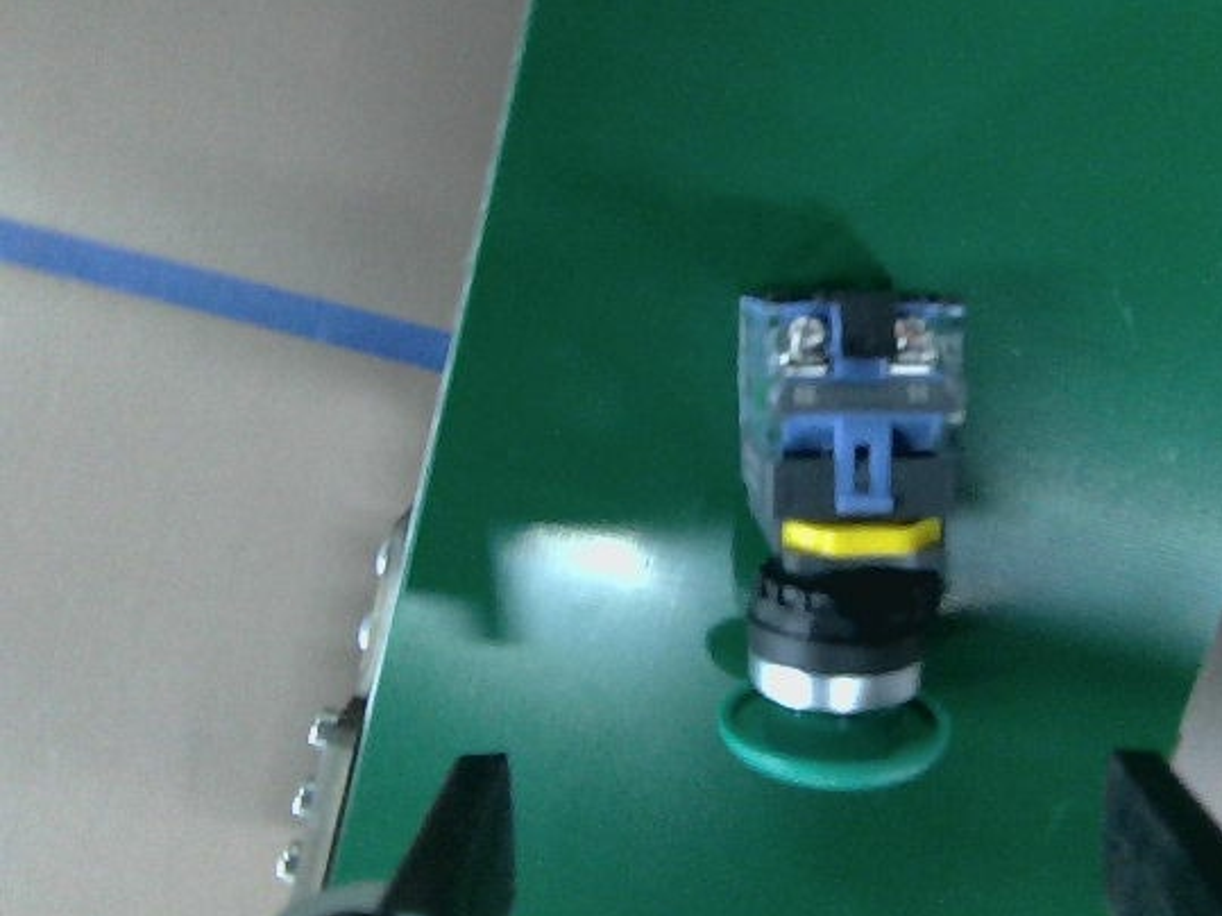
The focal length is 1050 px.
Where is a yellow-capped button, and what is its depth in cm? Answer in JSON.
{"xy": [858, 538], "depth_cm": 16.9}
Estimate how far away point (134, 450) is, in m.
0.250
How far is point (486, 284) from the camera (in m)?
0.180
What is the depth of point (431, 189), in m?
0.246
